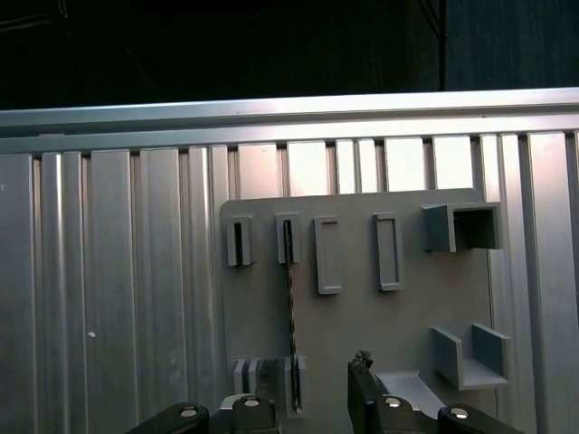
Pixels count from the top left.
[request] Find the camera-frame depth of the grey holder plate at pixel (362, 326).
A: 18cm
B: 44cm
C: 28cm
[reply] C
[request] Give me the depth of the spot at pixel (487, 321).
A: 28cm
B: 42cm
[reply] A
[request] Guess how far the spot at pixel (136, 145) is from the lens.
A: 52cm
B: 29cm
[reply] B
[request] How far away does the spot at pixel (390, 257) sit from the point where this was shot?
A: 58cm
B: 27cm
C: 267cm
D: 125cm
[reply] B
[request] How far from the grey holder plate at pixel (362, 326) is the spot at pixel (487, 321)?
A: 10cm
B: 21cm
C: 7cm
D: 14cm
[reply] A
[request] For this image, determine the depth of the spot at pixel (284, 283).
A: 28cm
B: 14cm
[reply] A
